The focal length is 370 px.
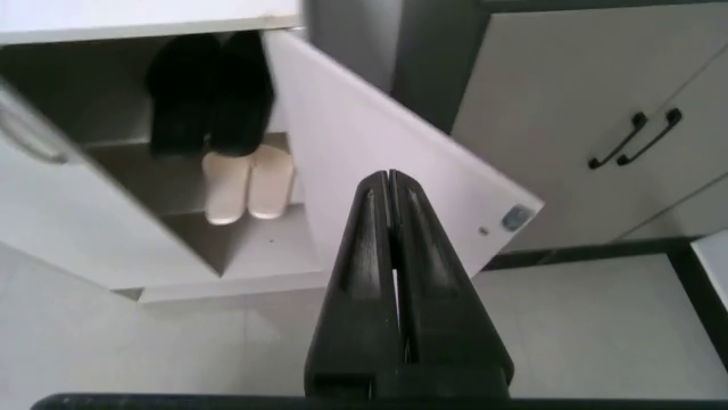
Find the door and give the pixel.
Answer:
(375, 148)

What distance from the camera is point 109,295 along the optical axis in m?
1.129

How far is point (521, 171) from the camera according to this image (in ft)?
1.921

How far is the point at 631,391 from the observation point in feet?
3.337
